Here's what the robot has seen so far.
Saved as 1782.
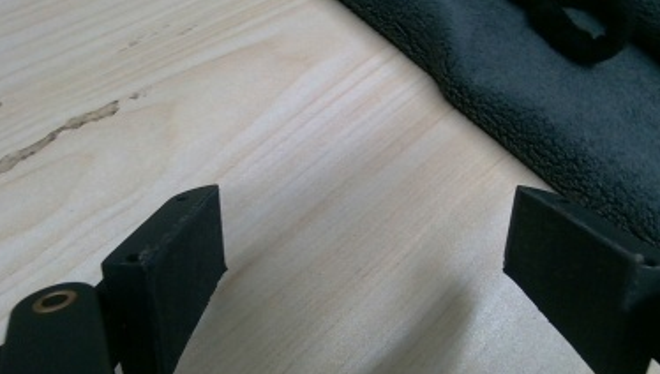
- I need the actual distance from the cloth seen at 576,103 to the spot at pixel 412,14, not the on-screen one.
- About 7.0 cm, straight-line.
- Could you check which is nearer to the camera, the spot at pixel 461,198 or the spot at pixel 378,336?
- I'd say the spot at pixel 378,336.
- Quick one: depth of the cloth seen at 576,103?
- It's 14.0 cm away.
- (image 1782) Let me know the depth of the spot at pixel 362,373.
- 10.3 cm or so.
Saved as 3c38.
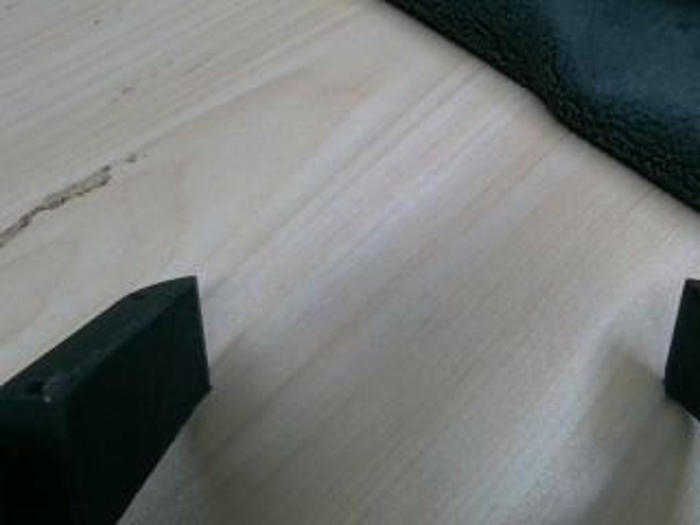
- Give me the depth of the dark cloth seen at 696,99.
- 11.4 cm from the camera.
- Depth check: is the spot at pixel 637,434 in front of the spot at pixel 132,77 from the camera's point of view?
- yes
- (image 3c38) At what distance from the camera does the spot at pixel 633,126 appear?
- Looks like 11.4 cm.
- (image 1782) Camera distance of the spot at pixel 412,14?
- Looks like 14.8 cm.
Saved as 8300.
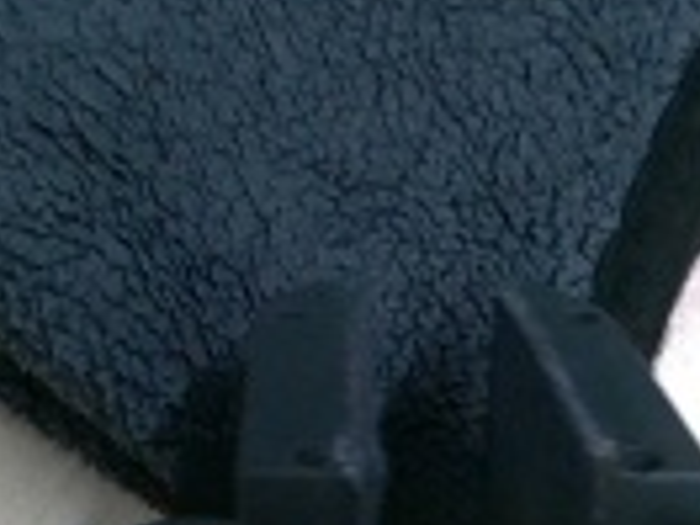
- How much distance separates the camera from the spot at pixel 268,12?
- It's roughly 12.5 cm from the lens.
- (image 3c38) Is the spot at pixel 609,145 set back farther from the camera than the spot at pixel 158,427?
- yes
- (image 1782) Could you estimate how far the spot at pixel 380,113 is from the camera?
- Approximately 13.9 cm.
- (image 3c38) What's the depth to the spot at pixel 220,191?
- I'd estimate 12.2 cm.
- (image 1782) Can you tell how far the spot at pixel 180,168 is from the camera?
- The depth is 12.4 cm.
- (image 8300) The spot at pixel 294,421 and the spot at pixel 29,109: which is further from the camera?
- That would be the spot at pixel 29,109.
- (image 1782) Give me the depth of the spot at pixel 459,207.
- Estimated at 12.6 cm.
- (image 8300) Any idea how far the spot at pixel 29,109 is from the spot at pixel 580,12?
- Somewhere around 6.7 cm.
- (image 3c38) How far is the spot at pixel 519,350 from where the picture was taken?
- Its depth is about 9.7 cm.
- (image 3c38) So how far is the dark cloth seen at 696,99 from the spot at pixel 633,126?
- It comes to 1.9 cm.
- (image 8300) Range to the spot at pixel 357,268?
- It's about 10.9 cm away.
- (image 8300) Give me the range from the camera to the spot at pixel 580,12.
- Depth: 13.9 cm.
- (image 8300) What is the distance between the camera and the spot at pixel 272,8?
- 12.6 cm or so.
